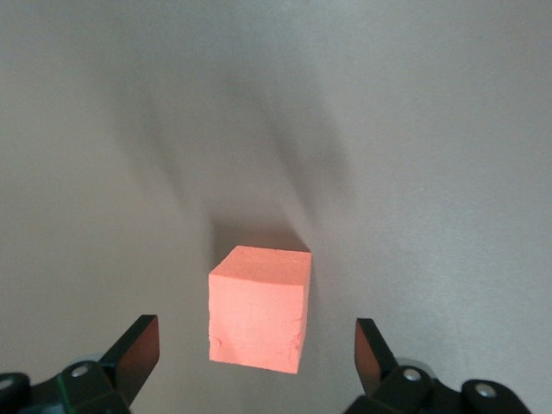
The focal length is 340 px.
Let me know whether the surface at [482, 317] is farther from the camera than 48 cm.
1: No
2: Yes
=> 1: No
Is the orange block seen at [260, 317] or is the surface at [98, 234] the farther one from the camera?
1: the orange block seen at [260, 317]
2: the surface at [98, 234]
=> 2: the surface at [98, 234]
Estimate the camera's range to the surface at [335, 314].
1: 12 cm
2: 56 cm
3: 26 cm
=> 3: 26 cm
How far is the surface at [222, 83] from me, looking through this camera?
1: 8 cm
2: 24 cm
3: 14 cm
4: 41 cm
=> 2: 24 cm
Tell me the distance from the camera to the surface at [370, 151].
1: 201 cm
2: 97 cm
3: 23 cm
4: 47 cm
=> 3: 23 cm
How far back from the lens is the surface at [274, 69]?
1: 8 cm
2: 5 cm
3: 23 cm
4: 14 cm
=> 3: 23 cm
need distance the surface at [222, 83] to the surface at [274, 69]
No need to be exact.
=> 4 cm
